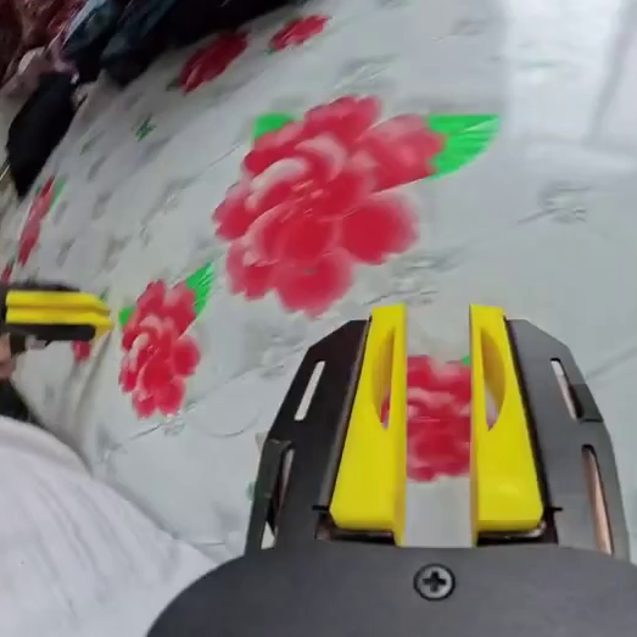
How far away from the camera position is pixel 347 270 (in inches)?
9.82

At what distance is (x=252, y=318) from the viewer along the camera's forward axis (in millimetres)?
282

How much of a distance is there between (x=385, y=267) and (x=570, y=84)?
0.229 metres

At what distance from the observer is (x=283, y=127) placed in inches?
12.51

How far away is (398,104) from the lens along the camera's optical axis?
26.3 cm

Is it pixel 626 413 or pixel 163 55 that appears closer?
pixel 626 413

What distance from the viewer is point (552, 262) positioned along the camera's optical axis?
18.3 centimetres

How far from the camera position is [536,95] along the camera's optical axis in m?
0.206

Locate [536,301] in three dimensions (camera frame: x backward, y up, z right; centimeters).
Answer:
(-18.4, 1.1, 13.5)

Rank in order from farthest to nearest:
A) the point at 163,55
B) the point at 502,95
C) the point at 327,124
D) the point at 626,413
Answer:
the point at 163,55
the point at 327,124
the point at 502,95
the point at 626,413

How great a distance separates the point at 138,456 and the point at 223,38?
583mm

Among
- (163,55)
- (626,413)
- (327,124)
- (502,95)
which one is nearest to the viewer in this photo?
(626,413)

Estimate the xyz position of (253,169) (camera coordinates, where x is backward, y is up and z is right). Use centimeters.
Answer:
(-32.0, 14.1, -6.8)

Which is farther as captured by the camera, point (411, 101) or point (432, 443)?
point (411, 101)

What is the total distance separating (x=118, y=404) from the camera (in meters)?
0.346

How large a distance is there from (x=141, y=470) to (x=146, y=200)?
304mm

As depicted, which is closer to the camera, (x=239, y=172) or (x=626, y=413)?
(x=626, y=413)

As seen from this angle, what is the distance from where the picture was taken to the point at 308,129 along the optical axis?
0.987 ft

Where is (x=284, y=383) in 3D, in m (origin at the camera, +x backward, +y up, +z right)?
(-0.256, -0.047, -0.026)

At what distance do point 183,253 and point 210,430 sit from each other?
17.0 cm

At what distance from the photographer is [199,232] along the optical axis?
1.100 feet

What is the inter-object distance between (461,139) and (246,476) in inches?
12.26

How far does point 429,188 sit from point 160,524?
38.4 centimetres
